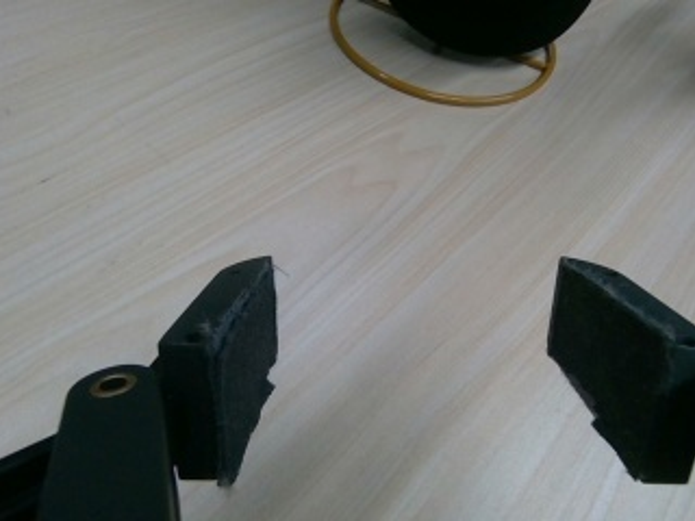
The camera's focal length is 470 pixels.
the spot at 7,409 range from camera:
17.1 centimeters
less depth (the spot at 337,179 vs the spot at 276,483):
the spot at 276,483
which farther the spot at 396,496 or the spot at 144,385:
the spot at 396,496
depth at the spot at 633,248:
23.8 centimeters
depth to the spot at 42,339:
18.5 centimeters
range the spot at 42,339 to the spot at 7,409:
2.6 centimeters
